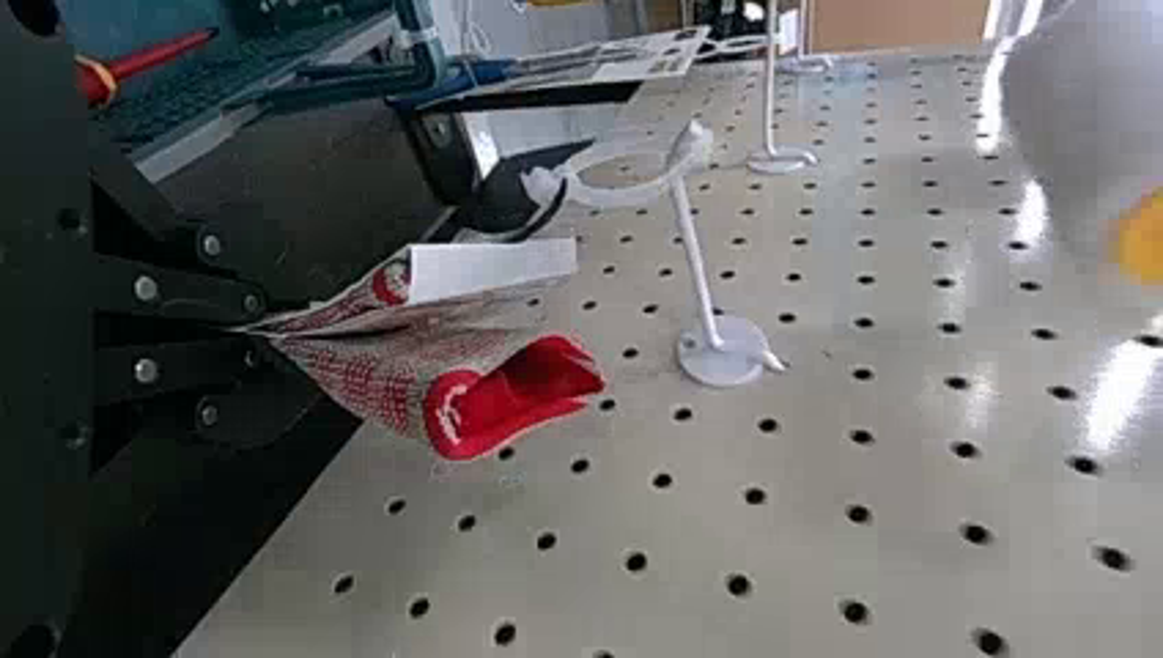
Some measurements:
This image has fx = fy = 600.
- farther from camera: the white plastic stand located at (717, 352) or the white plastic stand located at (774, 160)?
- The white plastic stand located at (774, 160)
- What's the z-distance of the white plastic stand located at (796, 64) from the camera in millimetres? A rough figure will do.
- 468 mm
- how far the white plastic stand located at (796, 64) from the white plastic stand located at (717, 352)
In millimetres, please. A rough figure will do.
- 343 mm
